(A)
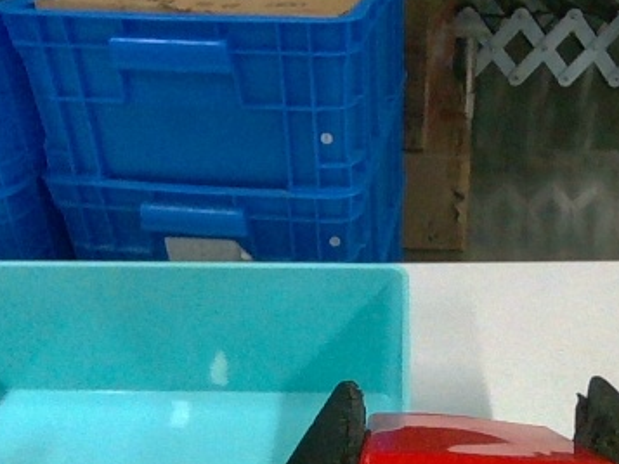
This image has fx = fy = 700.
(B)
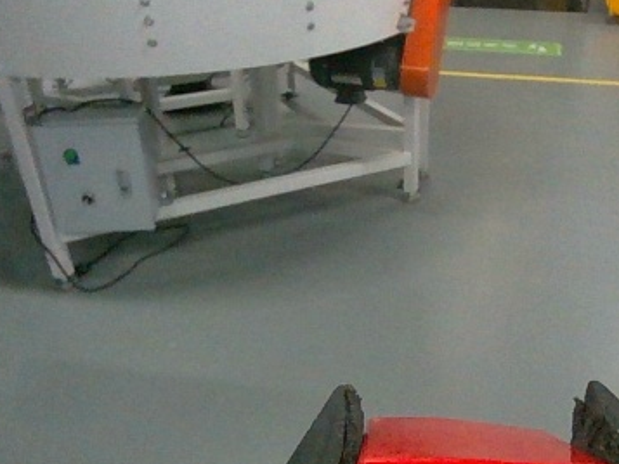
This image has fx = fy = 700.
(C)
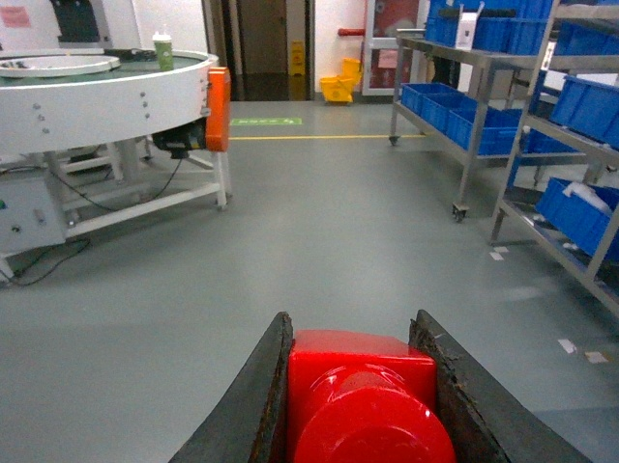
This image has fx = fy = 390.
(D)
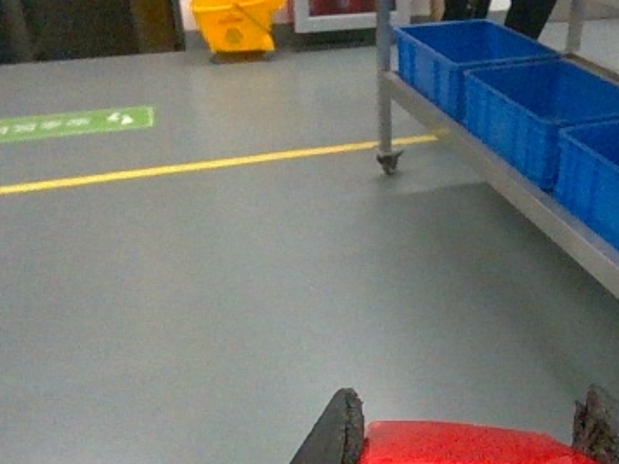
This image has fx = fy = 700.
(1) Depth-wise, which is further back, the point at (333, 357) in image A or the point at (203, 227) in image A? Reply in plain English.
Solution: I'd go with the point at (203, 227) in image A.
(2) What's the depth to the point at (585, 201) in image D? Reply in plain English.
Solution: It's 1.380 metres away.
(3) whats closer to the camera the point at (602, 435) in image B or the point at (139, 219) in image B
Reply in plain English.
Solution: the point at (602, 435) in image B
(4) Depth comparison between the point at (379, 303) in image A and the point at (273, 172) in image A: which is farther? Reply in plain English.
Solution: It's the point at (273, 172) in image A.
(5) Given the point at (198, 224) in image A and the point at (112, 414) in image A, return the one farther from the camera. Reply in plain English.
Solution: the point at (198, 224) in image A
